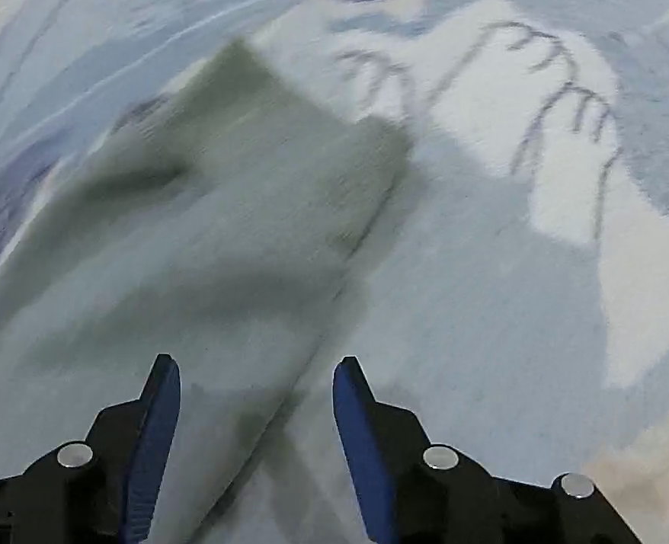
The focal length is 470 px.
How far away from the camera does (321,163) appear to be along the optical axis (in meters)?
0.130

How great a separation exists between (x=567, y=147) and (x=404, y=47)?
0.058m

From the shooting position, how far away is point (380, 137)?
129 mm

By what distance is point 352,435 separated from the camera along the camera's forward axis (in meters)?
0.094

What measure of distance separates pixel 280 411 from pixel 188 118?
3.69 inches

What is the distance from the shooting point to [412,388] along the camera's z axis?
0.382 feet

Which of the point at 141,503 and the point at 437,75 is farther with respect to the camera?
the point at 437,75

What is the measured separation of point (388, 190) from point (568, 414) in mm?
78

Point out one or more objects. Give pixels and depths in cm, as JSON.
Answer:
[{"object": "sheet", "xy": [594, 289], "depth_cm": 11.2}]

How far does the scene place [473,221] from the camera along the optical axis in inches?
4.80

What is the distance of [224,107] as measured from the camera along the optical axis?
0.140 metres

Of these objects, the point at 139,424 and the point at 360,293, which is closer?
the point at 139,424

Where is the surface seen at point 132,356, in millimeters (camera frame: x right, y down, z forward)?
(-59, 26, 127)

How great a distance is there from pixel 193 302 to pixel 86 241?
46 mm

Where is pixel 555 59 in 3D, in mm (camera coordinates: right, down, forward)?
(72, -64, 124)

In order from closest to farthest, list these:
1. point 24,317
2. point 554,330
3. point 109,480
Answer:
point 109,480, point 554,330, point 24,317

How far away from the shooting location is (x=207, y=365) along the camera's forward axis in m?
0.124

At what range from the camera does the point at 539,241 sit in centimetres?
11.7
